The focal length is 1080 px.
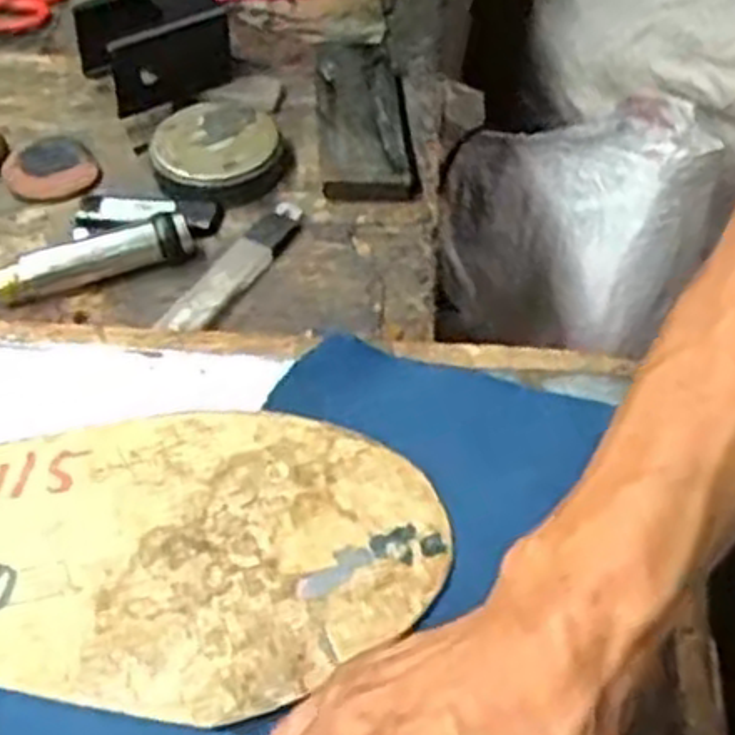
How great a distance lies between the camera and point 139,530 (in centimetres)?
44.5

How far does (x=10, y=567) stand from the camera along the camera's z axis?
43.5 centimetres

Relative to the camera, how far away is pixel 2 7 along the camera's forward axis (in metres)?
0.777

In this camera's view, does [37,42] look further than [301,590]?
Yes

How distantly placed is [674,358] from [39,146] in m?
0.425

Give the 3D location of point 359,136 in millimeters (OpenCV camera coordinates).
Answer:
(-5, -141, 651)

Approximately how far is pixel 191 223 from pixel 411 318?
0.457ft

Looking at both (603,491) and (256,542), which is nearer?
(603,491)

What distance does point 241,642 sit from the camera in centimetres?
41.6

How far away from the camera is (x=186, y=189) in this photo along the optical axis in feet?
1.991

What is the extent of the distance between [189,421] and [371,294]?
0.473 ft

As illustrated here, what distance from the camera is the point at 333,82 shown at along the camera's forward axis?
0.690m

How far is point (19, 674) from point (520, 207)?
66.4cm

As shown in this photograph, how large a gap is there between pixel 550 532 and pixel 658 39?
0.816 m

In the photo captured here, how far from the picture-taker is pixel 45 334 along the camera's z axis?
1.727 feet

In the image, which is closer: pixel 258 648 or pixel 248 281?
pixel 258 648

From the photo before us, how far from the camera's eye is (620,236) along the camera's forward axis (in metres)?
0.888

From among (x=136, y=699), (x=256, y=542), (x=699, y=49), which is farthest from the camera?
(x=699, y=49)

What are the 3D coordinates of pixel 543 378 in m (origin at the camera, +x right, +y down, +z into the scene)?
(0.078, 0.004, 0.495)

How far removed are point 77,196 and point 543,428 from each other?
314 mm

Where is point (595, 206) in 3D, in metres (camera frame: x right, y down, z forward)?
(0.187, -0.134, 0.899)

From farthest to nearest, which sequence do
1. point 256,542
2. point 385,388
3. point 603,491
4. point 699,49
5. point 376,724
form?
1. point 699,49
2. point 385,388
3. point 256,542
4. point 603,491
5. point 376,724

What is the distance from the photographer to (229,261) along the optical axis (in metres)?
0.579
